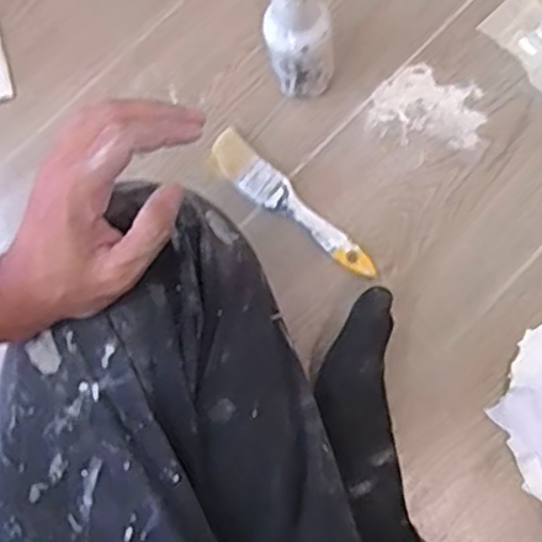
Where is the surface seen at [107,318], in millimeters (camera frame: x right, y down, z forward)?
(-99, 28, 465)

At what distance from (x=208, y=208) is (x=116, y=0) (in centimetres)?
30.2

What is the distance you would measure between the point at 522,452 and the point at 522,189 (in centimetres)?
21.8

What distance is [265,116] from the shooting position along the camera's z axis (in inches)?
26.74

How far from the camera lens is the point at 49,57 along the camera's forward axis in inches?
27.19

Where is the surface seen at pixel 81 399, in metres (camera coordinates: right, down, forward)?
(-0.113, 0.076, 0.468)

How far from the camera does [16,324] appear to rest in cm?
44.4

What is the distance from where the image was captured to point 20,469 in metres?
0.474

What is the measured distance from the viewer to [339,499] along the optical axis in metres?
0.524

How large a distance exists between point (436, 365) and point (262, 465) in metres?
0.207

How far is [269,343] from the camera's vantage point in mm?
516

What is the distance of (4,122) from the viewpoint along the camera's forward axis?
68.8 cm

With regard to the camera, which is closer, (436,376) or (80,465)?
(80,465)

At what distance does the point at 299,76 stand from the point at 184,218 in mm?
199

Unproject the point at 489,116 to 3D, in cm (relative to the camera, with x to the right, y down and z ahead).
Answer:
(19.6, -13.8, 65.8)

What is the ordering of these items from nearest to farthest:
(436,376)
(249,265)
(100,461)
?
(100,461) → (249,265) → (436,376)

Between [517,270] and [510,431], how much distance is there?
13.1cm

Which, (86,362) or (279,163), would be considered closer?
(86,362)

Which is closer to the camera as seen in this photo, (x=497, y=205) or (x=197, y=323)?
(x=197, y=323)

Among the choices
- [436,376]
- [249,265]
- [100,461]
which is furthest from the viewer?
[436,376]

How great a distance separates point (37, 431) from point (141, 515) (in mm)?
81

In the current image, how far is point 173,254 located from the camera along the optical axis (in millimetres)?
476

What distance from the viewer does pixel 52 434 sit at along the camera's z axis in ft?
1.544
